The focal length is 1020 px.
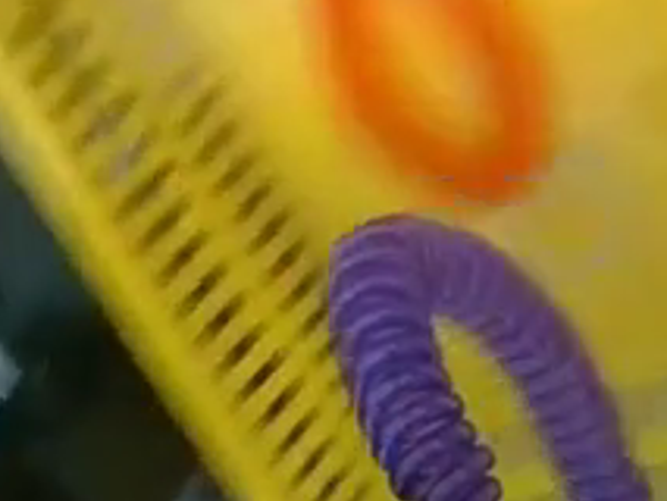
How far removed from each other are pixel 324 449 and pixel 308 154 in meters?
0.064

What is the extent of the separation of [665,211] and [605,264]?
16 mm

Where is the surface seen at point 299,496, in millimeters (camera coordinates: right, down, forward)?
(-7, 51, 205)

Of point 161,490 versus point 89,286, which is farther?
point 89,286

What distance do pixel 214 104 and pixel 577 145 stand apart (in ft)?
0.251

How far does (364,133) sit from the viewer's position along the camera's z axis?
219 mm

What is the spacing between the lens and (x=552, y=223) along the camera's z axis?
8.35 inches

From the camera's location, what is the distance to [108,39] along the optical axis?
202 mm

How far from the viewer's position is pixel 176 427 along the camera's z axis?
0.694ft

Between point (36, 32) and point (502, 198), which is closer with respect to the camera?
point (36, 32)

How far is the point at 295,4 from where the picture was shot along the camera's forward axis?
214 mm

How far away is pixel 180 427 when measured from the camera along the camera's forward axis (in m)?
0.212

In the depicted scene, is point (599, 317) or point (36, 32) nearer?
point (36, 32)

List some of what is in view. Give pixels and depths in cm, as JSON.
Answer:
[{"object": "yellow bin", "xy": [167, 277], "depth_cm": 19.7}]

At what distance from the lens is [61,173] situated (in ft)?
0.608

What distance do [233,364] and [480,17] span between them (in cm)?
8.3

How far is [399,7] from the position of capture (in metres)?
0.207

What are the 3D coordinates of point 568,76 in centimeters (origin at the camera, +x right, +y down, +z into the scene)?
(4.6, -3.3, 20.0)
